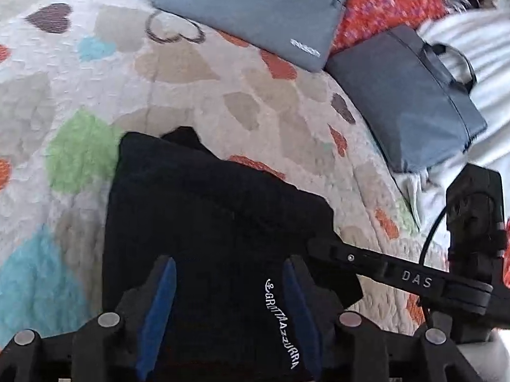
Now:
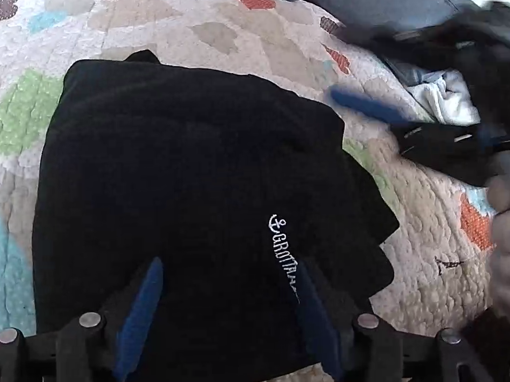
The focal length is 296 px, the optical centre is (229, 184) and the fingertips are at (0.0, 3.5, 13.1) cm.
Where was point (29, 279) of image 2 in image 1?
[84, 303]
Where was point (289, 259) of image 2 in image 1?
[277, 310]
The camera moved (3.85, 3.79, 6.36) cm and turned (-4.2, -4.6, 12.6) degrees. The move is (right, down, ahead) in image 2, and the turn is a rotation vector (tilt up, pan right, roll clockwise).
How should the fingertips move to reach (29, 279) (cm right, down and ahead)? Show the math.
Match in image 1: (84, 303)
Lens distortion: too large to triangulate
Depth ≈ 12.5 cm
Right of the camera ≈ -10.7 cm
Down from the camera ≈ 5.0 cm
From the fingertips = (right, down, depth) - fingertips = (-10.7, 5.0, 12.5) - (0.0, 3.5, 13.1) = (-10.7, 1.5, -0.6) cm
Is that point where the fingertips would close? no
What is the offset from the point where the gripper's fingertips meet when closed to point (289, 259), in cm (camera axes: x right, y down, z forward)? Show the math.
Match in image 1: (277, 310)
Lens distortion: too large to triangulate
Depth ≈ 13.6 cm
Right of the camera ≈ 2.8 cm
Down from the camera ≈ 3.6 cm
From the fingertips = (right, down, depth) - fingertips = (2.8, 3.6, 13.6) - (0.0, 3.5, 13.1) = (2.8, 0.1, 0.5) cm
Is that point where the fingertips would close? maybe
